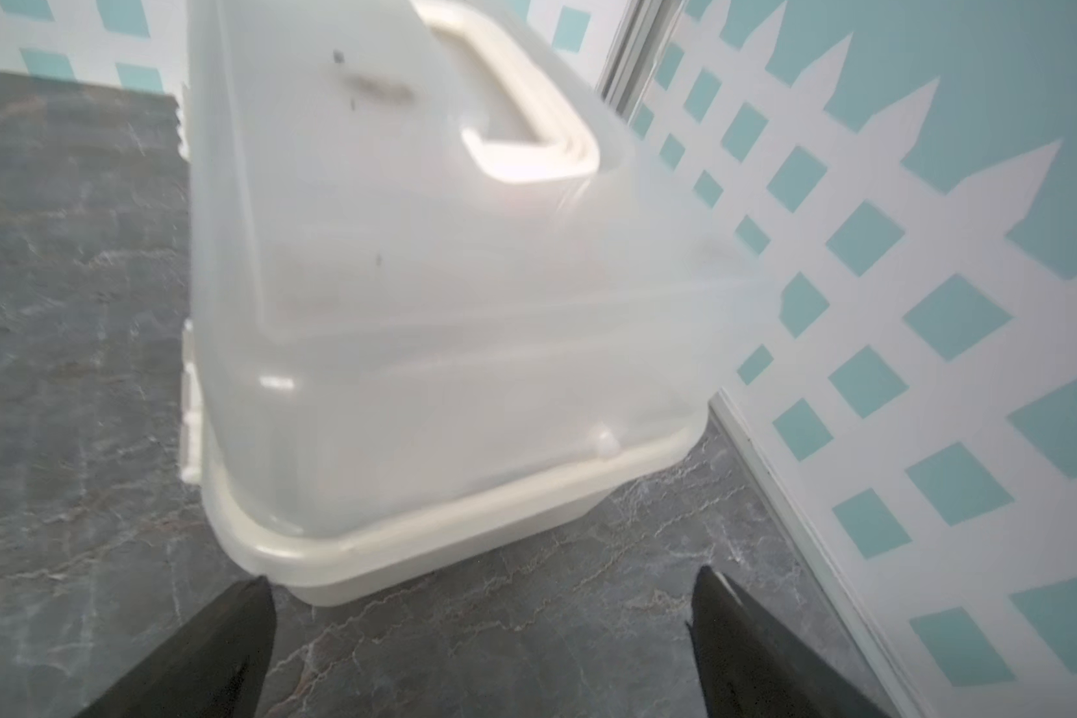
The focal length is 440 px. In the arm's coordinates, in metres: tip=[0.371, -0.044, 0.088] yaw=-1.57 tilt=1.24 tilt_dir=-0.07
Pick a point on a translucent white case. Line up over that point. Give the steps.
Translucent white case: at (434, 294)
Spot straight below the gripper: (426, 689)
Error right in the image ≈ -0.019 m
Error up in the image ≈ 0.039 m
Image right, in the arm's axes = (cos(yaw), sin(yaw)) = (cos(-1.57), sin(-1.57)) = (0.001, -1.000)
Image up, in the arm's axes = (-sin(yaw), cos(yaw)) = (1.000, 0.001)
Move = error right * image right + error up * image up = -0.019 * (0.001, -1.000) + 0.039 * (1.000, 0.001) = (0.039, 0.019) m
New position = tip + move = (0.371, -0.044) + (0.039, 0.019) = (0.410, -0.025) m
Distance to move = sqrt(0.039^2 + 0.019^2) = 0.043 m
Lined up before the move (within 0.02 m)? 0.043 >= 0.02, so no
